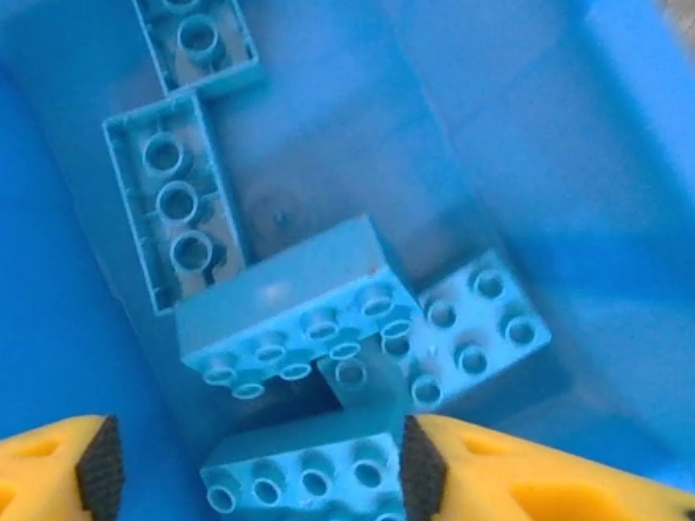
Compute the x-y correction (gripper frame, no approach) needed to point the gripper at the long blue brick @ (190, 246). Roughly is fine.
22 mm left, 23 mm down.
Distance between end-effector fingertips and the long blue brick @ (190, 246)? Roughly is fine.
~107 mm.
